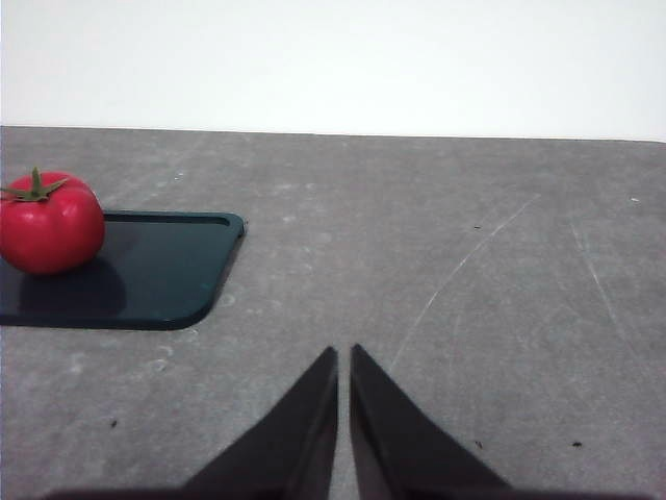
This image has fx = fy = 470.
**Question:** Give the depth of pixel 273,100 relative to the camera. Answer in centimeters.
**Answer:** It's about 67.7 cm away.

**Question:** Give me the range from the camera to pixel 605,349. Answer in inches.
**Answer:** It's about 12.3 in away.

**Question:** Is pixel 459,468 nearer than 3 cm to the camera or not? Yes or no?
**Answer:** No.

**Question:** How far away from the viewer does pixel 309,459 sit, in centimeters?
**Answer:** About 7.9 cm from the camera.

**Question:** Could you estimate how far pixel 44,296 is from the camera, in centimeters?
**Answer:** Maybe 34.1 cm.

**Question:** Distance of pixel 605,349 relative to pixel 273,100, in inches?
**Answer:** About 21.1 in.

